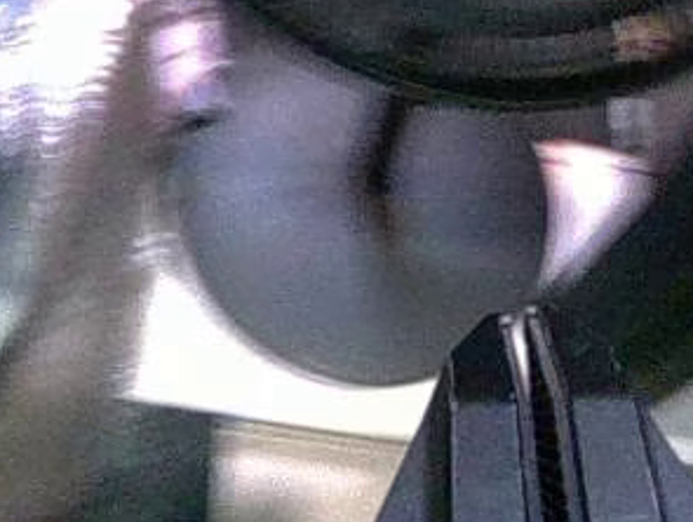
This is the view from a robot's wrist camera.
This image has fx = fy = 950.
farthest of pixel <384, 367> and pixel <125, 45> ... pixel <384, 367>
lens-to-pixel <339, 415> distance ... 76.3 centimeters
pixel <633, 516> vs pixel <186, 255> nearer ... pixel <633, 516>
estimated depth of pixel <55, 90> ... 54.5 centimeters
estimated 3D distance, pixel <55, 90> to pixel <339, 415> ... 34.6 centimeters
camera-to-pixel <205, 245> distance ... 78.4 centimeters
